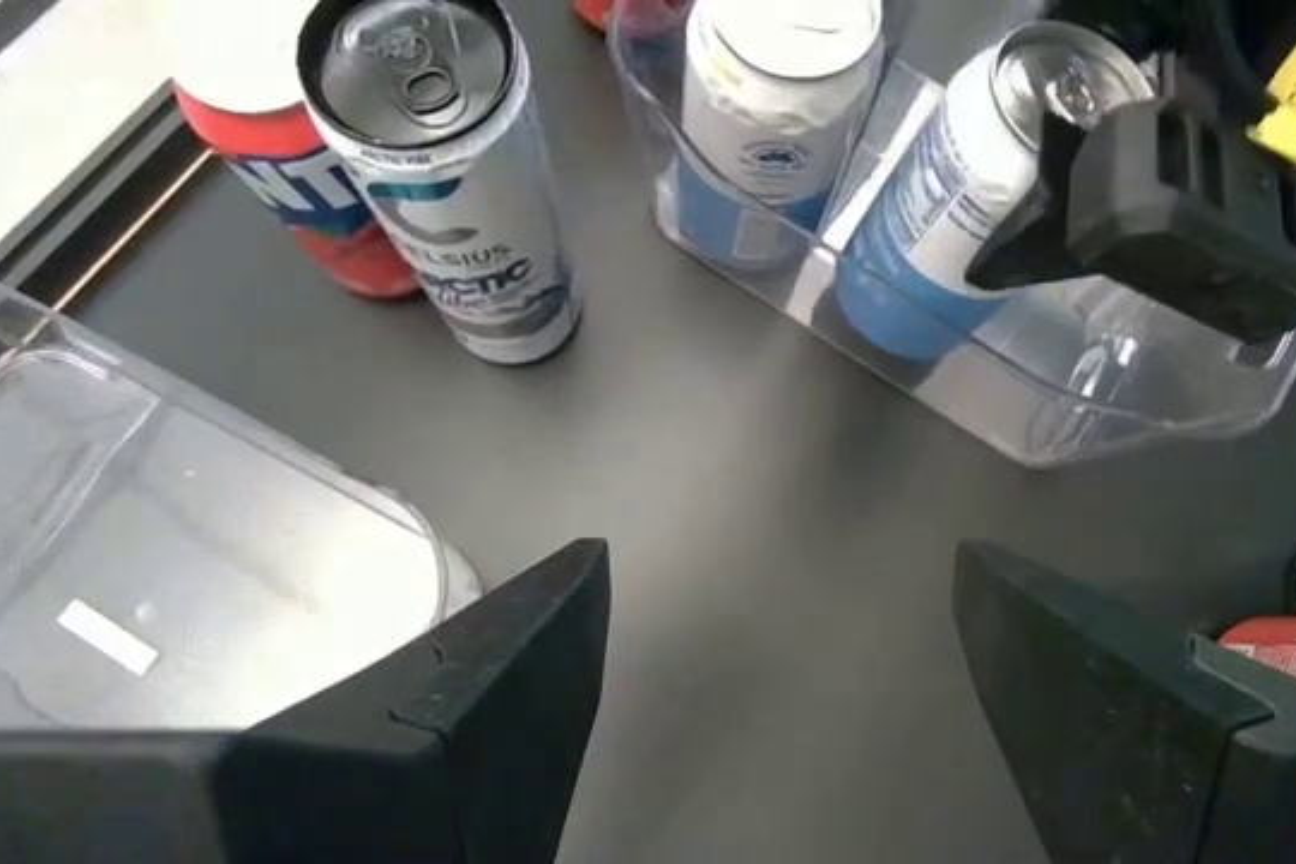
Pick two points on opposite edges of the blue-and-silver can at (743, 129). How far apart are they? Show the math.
Physical size ≈ 5.8 cm
Edge pixels: (682, 125), (852, 137)
Size in the image = sqrt((852 - 682)^2 + (137 - 125)^2) = 170 px
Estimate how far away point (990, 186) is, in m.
0.22
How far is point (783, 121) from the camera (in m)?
0.25
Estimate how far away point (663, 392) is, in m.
0.34
